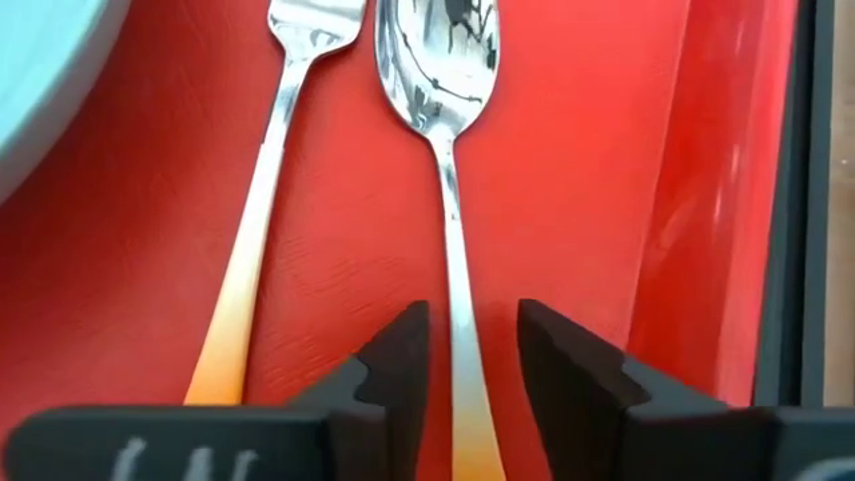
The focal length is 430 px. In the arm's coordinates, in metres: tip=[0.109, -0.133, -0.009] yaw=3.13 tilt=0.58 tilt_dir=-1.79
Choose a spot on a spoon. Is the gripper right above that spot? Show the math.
Spoon: pixel (448, 161)
Where the gripper would land: (471, 315)
Gap right in the image ≈ -0.006 m
Gap up in the image ≈ 0.041 m
Image right, in the arm's axes = (cos(yaw), sin(yaw)) = (cos(3.13), sin(3.13)) = (-1.000, 0.012)
Image up, in the arm's axes = (-sin(yaw), cos(yaw)) = (-0.012, -1.000)
Move = gap right × image right + gap up × image up = -0.006 × (-1.000, 0.012) + 0.041 × (-0.012, -1.000) = (0.006, -0.041) m
Goal = tip + move = (0.109, -0.133) + (0.006, -0.041) = (0.115, -0.174) m
Length of the move = √(0.006² + (-0.041)²) = 0.041 m
Lined up (within 0.02 m)? 0.041 ≥ 0.02, so no
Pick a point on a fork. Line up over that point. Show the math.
Fork: pixel (269, 189)
Where the gripper would land: (471, 315)
Gap right in the image ≈ -0.051 m
Gap up in the image ≈ 0.030 m
Image right, in the arm's axes = (cos(yaw), sin(yaw)) = (cos(3.13), sin(3.13)) = (-1.000, 0.012)
Image up, in the arm's axes = (-sin(yaw), cos(yaw)) = (-0.012, -1.000)
Move = gap right × image right + gap up × image up = -0.051 × (-1.000, 0.012) + 0.030 × (-0.012, -1.000) = (0.051, -0.031) m
Goal = tip + move = (0.109, -0.133) + (0.051, -0.031) = (0.160, -0.164) m
Length of the move = √(0.051² + (-0.031)²) = 0.060 m
Lined up before the move (within 0.02 m)? 0.060 ≥ 0.02, so no
